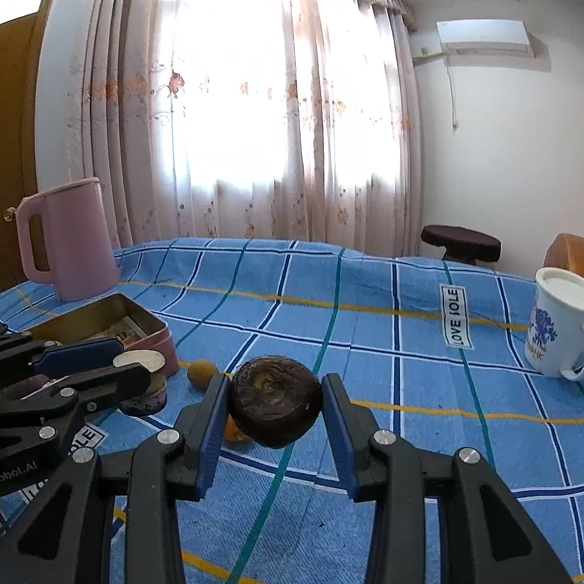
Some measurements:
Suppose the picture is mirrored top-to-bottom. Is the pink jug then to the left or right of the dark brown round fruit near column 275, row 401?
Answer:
left
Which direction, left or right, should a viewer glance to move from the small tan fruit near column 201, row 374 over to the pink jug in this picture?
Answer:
left
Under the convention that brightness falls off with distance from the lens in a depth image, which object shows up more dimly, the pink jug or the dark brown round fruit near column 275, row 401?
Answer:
the pink jug
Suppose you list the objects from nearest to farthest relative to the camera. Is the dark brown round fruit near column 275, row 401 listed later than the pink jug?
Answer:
no
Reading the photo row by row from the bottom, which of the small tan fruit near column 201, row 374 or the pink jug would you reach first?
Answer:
the small tan fruit
